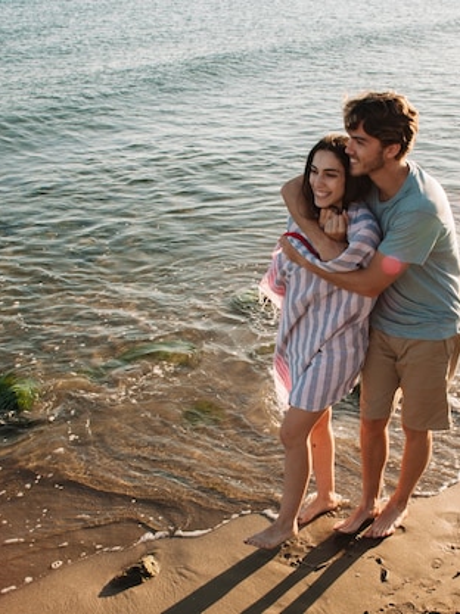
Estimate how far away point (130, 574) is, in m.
4.211
